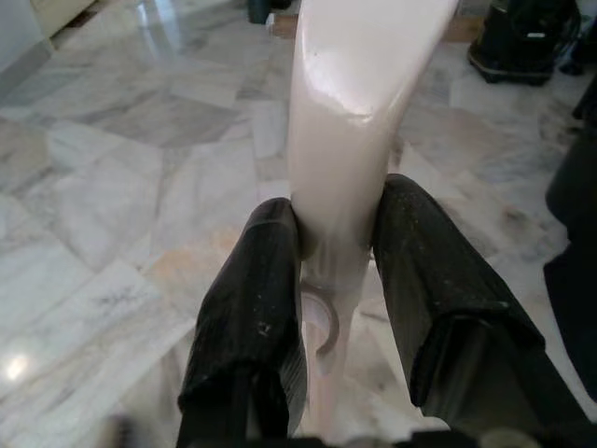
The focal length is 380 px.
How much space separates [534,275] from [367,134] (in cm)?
104.0

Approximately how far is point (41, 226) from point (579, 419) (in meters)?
1.305

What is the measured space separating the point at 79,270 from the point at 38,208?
0.317m

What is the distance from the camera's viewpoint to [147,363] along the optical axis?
0.826 meters

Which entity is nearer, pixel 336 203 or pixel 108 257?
pixel 336 203

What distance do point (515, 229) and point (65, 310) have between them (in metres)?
1.182

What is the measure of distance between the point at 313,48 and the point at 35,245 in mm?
1235

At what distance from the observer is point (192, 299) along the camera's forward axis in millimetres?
922

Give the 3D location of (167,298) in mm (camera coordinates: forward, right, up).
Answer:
(927, -326, -193)

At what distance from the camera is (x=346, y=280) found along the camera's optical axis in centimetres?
10.0

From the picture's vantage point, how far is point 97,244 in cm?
104.3

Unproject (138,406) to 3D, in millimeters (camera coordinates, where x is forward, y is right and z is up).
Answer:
(771, -332, -384)

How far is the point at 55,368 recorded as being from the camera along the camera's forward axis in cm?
82.8

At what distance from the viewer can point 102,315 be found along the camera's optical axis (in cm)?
90.3

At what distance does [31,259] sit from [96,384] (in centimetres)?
43.6

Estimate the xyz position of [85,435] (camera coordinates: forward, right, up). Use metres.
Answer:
(0.740, -0.423, -0.424)

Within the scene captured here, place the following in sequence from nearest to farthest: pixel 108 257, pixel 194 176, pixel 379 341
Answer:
1. pixel 379 341
2. pixel 108 257
3. pixel 194 176

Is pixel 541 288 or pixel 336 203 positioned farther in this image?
pixel 541 288

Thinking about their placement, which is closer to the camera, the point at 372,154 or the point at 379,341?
the point at 372,154

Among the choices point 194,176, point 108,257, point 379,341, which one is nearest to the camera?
point 379,341

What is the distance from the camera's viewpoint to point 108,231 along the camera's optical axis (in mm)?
1073

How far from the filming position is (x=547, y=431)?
0.064 m

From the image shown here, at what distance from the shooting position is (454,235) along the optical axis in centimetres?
6.6
